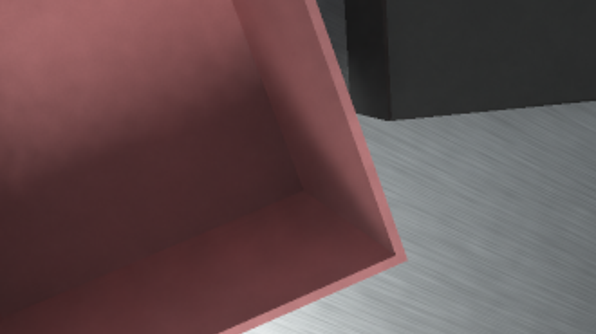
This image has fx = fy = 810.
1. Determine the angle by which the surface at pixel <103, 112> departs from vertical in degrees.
90
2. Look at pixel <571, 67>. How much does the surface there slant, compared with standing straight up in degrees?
90
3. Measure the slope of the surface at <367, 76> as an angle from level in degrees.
90
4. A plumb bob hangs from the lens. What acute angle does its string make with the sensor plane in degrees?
75
